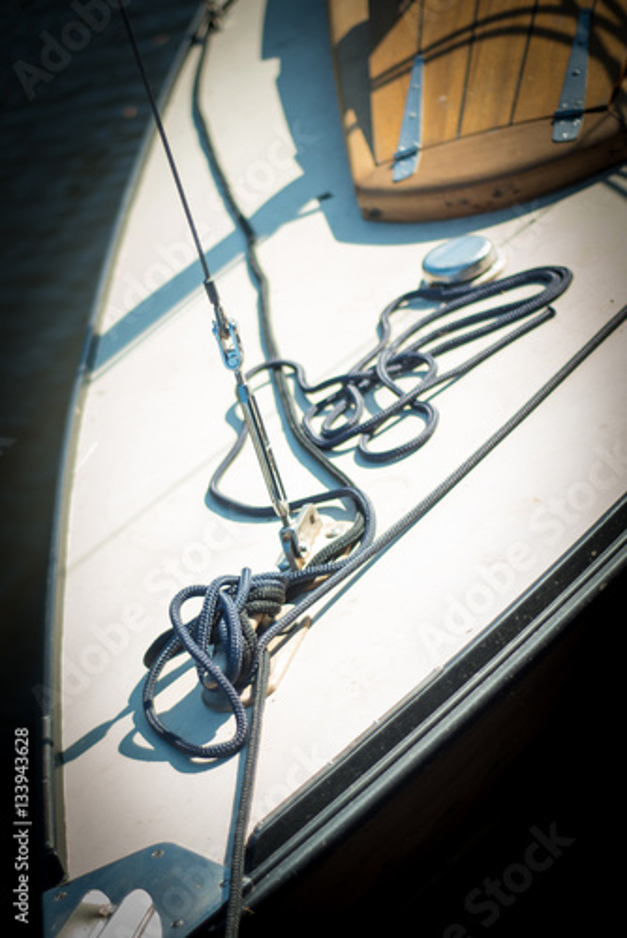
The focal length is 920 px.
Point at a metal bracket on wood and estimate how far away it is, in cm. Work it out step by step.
Location: (573, 85)
Edges: (564, 141), (586, 10)
Span in the image = √((586 − 564)² + (141 − 10)²) = 133 px
True span ≈ 17.4 cm
Distance = focal length × true span / span in the image = 920 × 17.4 / 133 = 120.4 cm
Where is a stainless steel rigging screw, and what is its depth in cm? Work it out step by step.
Location: (252, 421)
Edges: (207, 278), (297, 567)
Span in the image = √((297 − 207)² + (567 − 278)²) = 303 px
True span ≈ 26.4 cm
Distance = focal length × true span / span in the image = 920 × 26.4 / 303 = 80.2 cm
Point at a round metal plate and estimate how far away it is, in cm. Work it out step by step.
Location: (460, 259)
Edges: (423, 269), (496, 250)
Span in the image = √((496 − 423)² + (269 − 250)²) = 75 px
True span ≈ 9.0 cm
Distance = focal length × true span / span in the image = 920 × 9.0 / 75 = 110.4 cm
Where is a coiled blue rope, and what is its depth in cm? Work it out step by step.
Location: (235, 631)
Edges: (152, 728), (357, 490)
Span in the image = √((357 − 152)² + (728 − 490)²) = 314 px
True span ≈ 26.6 cm
Distance = focal length × true span / span in the image = 920 × 26.6 / 314 = 77.9 cm
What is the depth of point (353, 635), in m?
0.803
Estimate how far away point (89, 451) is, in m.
1.139
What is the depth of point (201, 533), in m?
0.954
